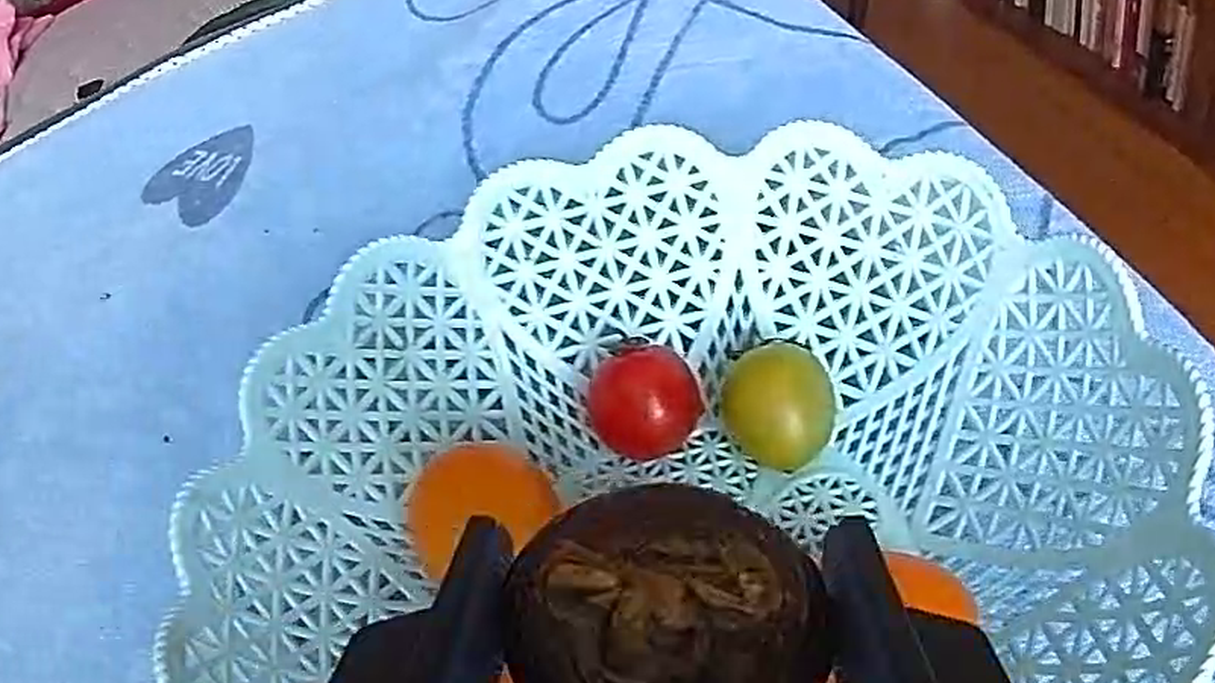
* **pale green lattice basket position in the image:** <1067, 380>
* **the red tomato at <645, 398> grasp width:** 30 mm
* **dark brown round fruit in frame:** 1
